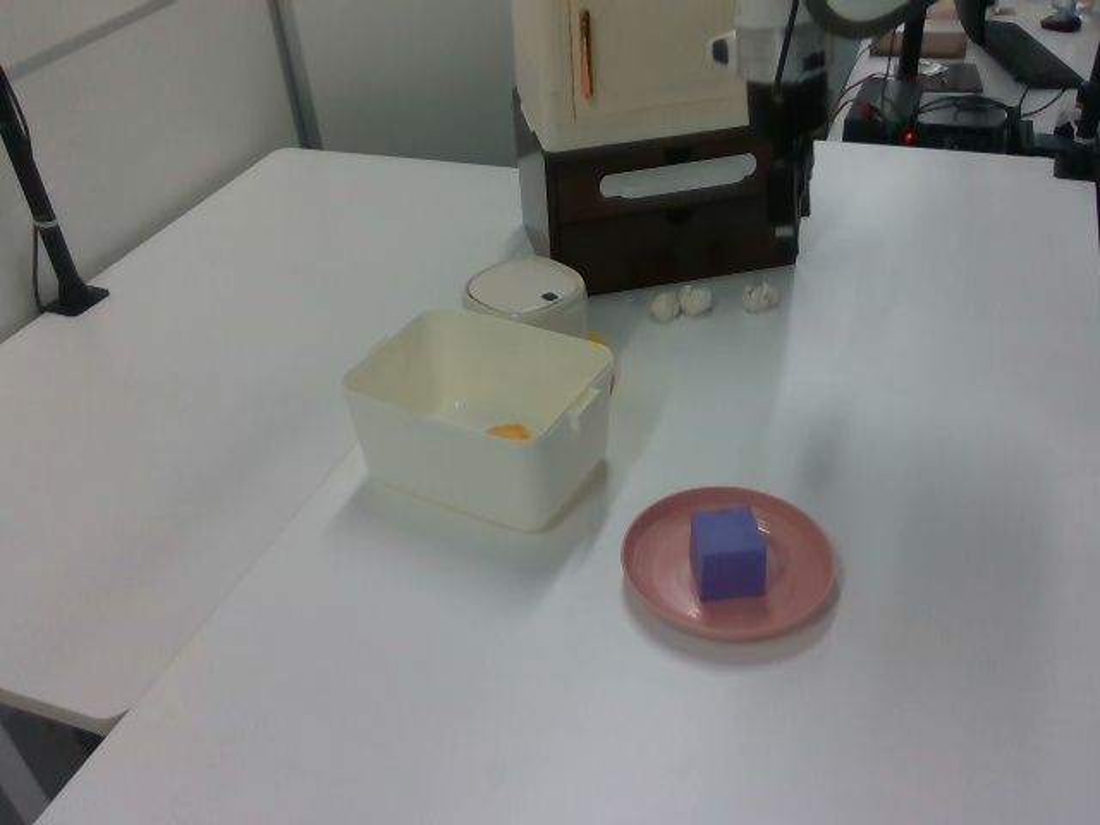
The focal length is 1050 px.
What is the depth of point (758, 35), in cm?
93.6
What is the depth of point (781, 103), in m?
0.969
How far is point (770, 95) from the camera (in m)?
0.969
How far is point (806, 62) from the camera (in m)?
0.942
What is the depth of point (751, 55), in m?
0.953
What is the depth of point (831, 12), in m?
0.825
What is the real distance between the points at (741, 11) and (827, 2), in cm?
13.7
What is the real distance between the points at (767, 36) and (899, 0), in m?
0.150
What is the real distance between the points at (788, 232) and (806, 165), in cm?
6.6
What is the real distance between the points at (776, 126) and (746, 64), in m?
0.063
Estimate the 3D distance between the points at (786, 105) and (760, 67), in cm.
4.3
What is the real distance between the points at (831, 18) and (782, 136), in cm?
16.4
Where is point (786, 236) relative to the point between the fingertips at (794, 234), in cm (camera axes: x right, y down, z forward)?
-2.1, 1.1, -5.6
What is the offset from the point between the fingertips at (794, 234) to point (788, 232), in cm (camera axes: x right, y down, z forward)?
-2.0, 0.8, -5.9
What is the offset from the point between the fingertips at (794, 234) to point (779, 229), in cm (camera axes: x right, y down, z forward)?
-2.9, 0.5, -5.8
